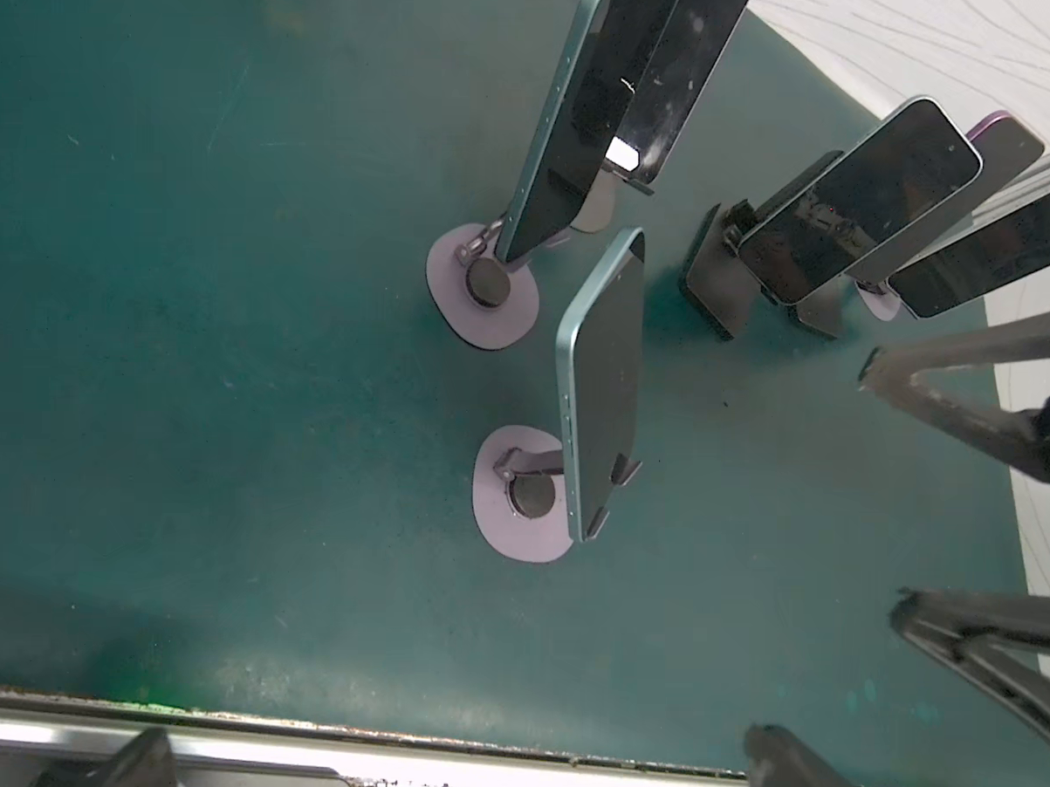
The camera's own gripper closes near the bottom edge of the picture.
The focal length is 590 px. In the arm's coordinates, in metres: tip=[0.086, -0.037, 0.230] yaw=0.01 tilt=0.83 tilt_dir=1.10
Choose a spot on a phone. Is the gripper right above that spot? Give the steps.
Phone: pixel (607, 385)
Where the gripper would land: (245, 649)
Offset right in the image: about 0.125 m
Offset up in the image: about 0.107 m
Image right, in the arm's axes = (cos(yaw), sin(yaw)) = (cos(0.01), sin(0.01)) = (1.000, 0.010)
Image up, in the arm's axes = (-sin(yaw), cos(yaw)) = (-0.010, 1.000)
Move = offset right * image right + offset up * image up = 0.125 * (1.000, 0.010) + 0.107 * (-0.010, 1.000) = (0.124, 0.108) m
New position = tip + move = (0.086, -0.037) + (0.124, 0.108) = (0.210, 0.071) m
Distance to move = sqrt(0.124^2 + 0.108^2) = 0.164 m
Lined up (within 0.02 m)? 0.164 >= 0.02, so no
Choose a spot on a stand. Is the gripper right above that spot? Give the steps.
Stand: pixel (515, 511)
Where the gripper would land: (245, 649)
Offset right in the image: about 0.158 m
Offset up in the image: about 0.071 m
Image right, in the arm's axes = (cos(yaw), sin(yaw)) = (cos(0.01), sin(0.01)) = (1.000, 0.010)
Image up, in the arm's axes = (-sin(yaw), cos(yaw)) = (-0.010, 1.000)
Move = offset right * image right + offset up * image up = 0.158 * (1.000, 0.010) + 0.071 * (-0.010, 1.000) = (0.157, 0.073) m
New position = tip + move = (0.086, -0.037) + (0.157, 0.073) = (0.243, 0.036) m
Distance to move = sqrt(0.157^2 + 0.073^2) = 0.173 m
Lined up (within 0.02 m)? 0.173 >= 0.02, so no
